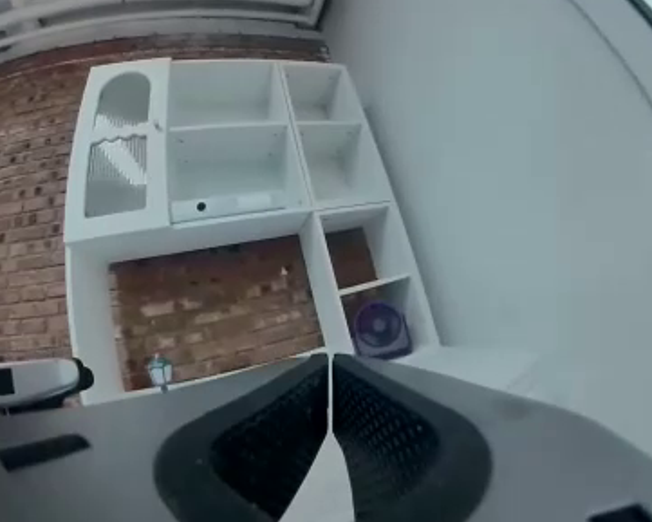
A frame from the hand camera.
Could you estimate how much farther pixel (268, 183) is from the camera than the fan @ (380, 329)?
Answer:
22.0 centimetres
Roughly how much farther back than pixel (378, 307) is pixel (248, 259)?
Answer:
20.8 centimetres
Would you say pixel (145, 183) sits under 100 centimetres away from the camera? Write 1 for yes and 0 for no.
Answer:
1
Pixel (421, 139) and pixel (288, 266): how much farther off is the second one?
Answer:
19.2 centimetres
What is the true 3D distance from pixel (248, 259) to the fan @ (380, 329)?
Answer:
56.5 centimetres
From this vantage point, how far off is pixel (103, 112)?
Answer:
67.2 centimetres
